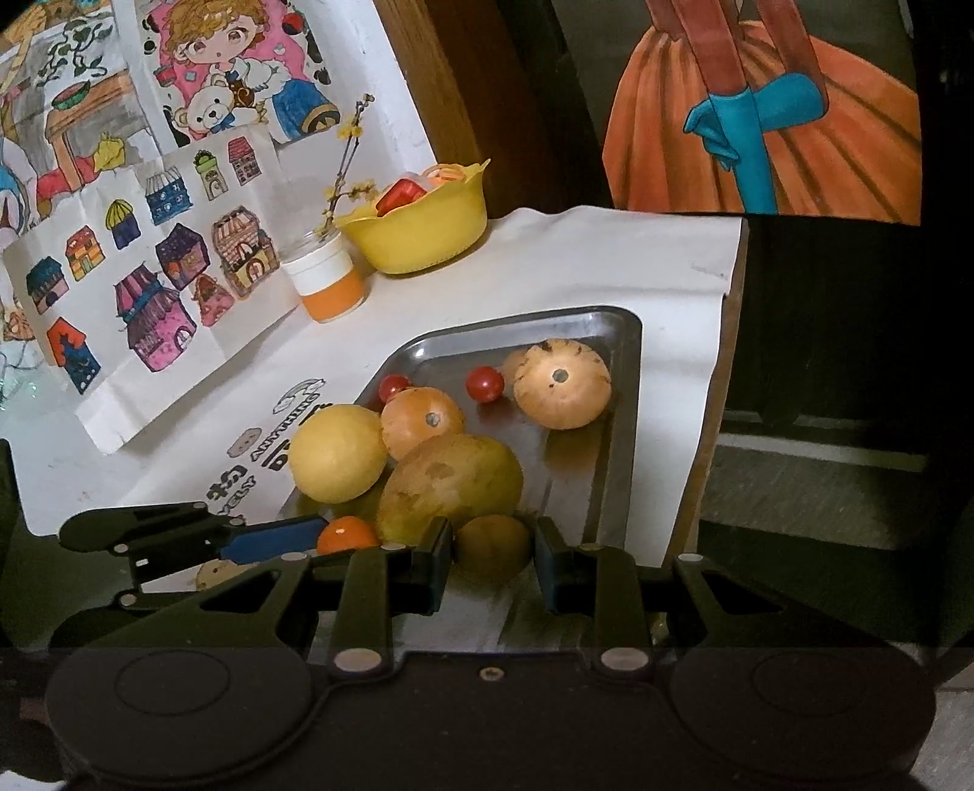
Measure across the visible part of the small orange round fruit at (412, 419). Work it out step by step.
Physical size ~ 4.4 cm
Edges: (382, 433), (454, 402)
Size in pixels = sqrt((454 - 382)**2 + (433 - 402)**2) = 78 px
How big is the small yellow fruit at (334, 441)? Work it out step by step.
Physical size ~ 5.5 cm
Edges: (328, 407), (346, 501)
Size in pixels = sqrt((346 - 328)**2 + (501 - 407)**2) = 96 px
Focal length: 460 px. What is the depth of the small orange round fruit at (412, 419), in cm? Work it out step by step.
Depth = focal length * physical size / size in pixels = 460 * 4.4 / 78 = 25.9 cm
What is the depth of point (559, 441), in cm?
24.3
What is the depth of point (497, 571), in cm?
13.5
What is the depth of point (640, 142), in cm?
64.3
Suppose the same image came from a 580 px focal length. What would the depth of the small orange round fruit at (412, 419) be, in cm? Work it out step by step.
Depth = focal length * physical size / size in pixels = 580 * 4.4 / 78 = 32.7 cm
